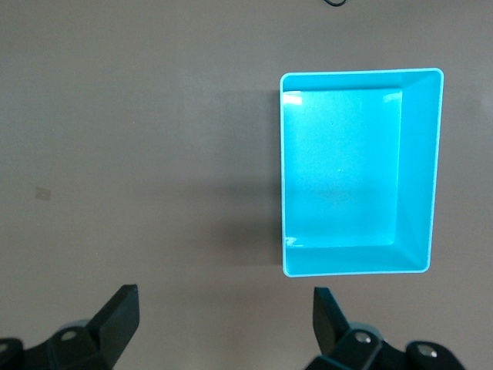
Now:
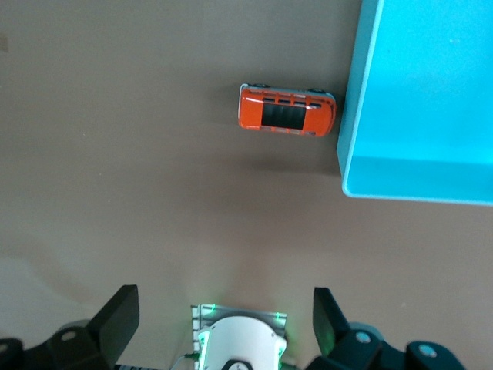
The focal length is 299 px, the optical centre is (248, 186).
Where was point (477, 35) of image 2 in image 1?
[354, 167]
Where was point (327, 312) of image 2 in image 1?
on the gripper
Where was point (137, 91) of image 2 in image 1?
[140, 219]
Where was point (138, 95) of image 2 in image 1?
[141, 222]
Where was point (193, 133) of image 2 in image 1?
[181, 245]
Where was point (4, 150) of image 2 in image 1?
[32, 272]
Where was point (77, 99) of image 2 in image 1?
[96, 228]
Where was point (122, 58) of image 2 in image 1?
[131, 199]
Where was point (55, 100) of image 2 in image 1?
[80, 230]
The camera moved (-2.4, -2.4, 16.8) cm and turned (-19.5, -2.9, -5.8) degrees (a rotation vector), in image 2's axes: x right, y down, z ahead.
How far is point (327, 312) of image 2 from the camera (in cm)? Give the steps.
Same point in image 1: it moves with the camera, so can't triangulate
Depth by eye: about 12.2 cm
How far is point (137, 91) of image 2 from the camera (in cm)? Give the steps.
Same point in image 1: (140, 219)
Lens distortion: small
Corrected for the turn = (140, 219) rotated by (19.5, 2.9, 5.8) degrees = (157, 106)
Disparity in x = 157 - 137 = 20 px
Pixels from centre = 157 - 248 = -91 px
Depth = (focal length * move right - pixels from centre * move ahead) / disparity = (299 * (-2.4) - (-91) * 16.8) / 20 = (-717.6 - (-1528.8)) / 20 = 811.2 / 20 = 40.6 cm
